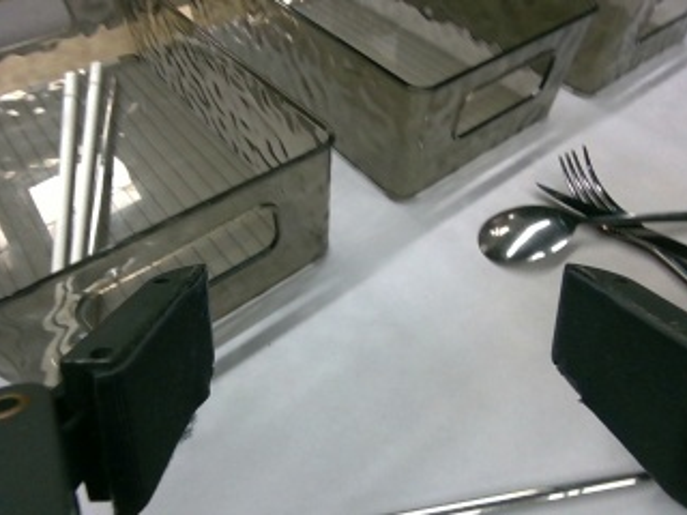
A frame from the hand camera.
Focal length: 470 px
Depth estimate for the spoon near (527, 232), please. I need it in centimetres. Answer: I'd estimate 25.5 cm.
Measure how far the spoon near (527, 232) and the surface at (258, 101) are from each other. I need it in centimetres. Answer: Roughly 15.9 cm in a straight line.
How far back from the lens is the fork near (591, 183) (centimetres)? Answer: Depth: 28.8 cm.
